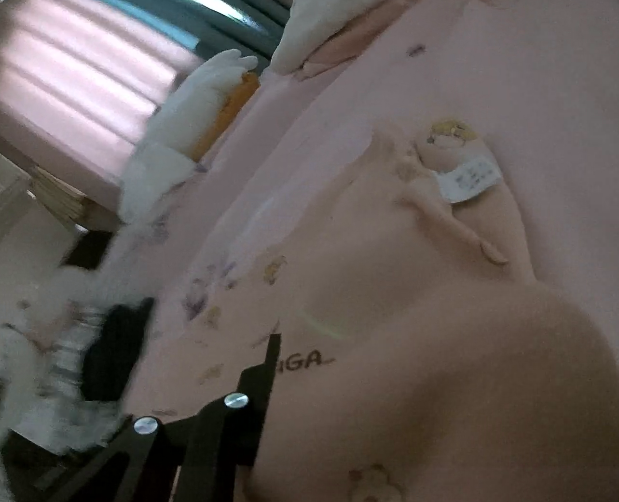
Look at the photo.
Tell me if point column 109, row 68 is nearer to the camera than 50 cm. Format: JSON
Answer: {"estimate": false}
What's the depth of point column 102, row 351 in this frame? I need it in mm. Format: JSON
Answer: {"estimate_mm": 557}
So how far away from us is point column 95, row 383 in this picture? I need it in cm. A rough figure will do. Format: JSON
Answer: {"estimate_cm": 53}
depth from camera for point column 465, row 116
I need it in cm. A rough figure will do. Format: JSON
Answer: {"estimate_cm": 13}
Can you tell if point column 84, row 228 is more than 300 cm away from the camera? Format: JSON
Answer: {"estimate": false}
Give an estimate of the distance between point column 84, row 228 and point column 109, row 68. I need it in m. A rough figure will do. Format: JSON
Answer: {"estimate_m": 0.89}
